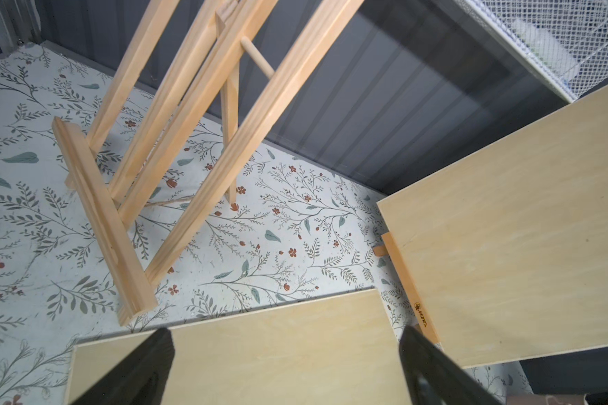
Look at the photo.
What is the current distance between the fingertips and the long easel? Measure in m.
roughly 0.183 m
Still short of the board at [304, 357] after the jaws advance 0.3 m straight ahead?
no
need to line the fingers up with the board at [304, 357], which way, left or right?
right
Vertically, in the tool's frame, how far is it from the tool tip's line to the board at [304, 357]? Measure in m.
0.234 m down
